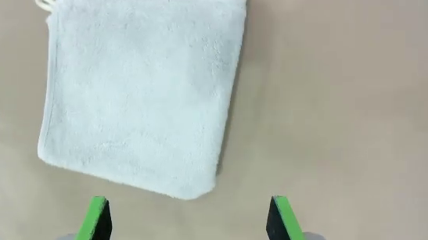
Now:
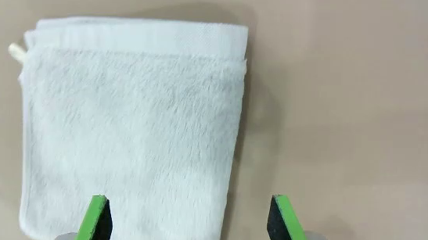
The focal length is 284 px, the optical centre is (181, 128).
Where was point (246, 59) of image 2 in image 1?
[246, 6]
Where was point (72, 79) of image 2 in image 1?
[101, 19]
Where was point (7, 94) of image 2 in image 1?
[29, 37]
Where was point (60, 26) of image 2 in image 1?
out of view
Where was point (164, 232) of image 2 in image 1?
[175, 144]
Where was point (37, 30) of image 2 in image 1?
out of view
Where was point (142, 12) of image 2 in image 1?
out of view
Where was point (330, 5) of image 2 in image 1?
out of view
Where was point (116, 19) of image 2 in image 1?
out of view
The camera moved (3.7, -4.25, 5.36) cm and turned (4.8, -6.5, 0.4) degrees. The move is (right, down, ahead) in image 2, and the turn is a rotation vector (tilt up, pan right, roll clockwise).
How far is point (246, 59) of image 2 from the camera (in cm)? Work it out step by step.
In image 1: (246, 6)
Lens distortion: too large to triangulate
Depth by eye: about 16.3 cm
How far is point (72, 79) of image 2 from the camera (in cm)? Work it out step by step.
In image 1: (101, 19)
Lens distortion: too large to triangulate
Depth by eye: about 20.7 cm
